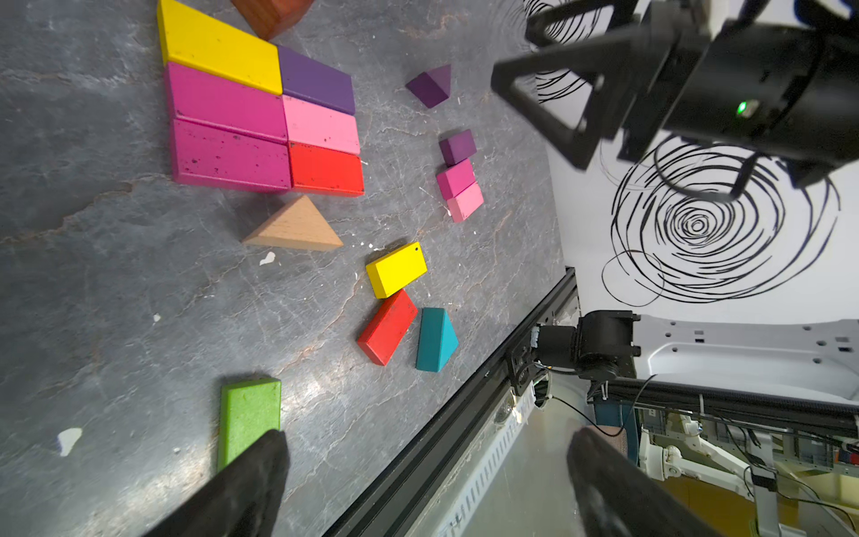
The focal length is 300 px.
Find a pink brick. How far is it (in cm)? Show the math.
Position in the image: (317, 125)
Endpoints: (286, 118), (357, 132)
Size in the image = √((357 − 286)² + (132 − 118)²) = 72 px
Real size ≈ 5.5 cm
Distance = focal length × real size ÷ size in the image = 300 × 5.5 ÷ 72 = 22.9 cm
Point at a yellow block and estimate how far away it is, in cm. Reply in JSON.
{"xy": [201, 41], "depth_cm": 16.8}
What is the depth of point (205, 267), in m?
0.17
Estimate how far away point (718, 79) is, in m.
0.17
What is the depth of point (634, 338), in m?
0.40
